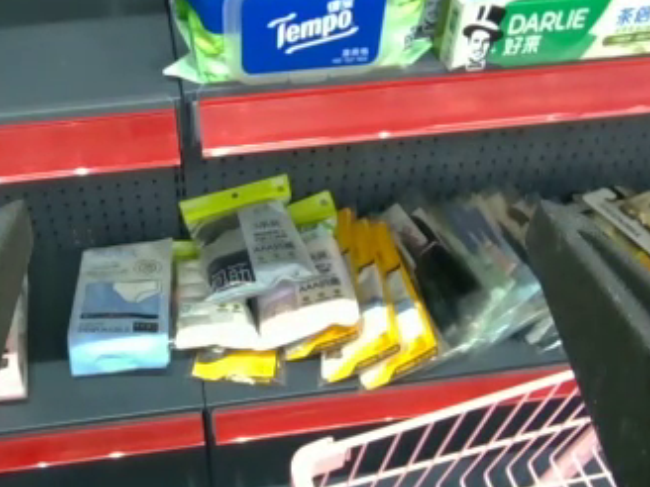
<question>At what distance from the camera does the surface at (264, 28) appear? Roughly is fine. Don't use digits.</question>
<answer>forty-two centimetres</answer>
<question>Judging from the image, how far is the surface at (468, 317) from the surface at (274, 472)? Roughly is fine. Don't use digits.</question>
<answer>forty-six centimetres</answer>
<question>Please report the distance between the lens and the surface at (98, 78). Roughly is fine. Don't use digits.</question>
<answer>forty-six centimetres</answer>
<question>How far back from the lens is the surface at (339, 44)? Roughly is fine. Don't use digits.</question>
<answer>forty-four centimetres</answer>
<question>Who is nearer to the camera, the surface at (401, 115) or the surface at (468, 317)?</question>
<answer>the surface at (401, 115)</answer>
